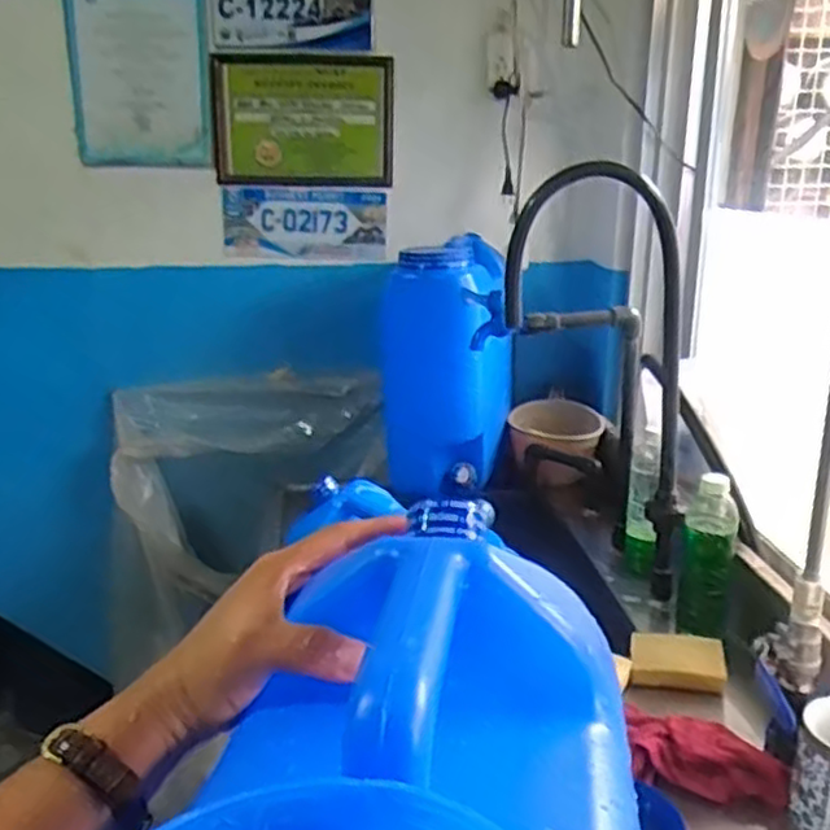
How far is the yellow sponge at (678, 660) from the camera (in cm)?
95.6
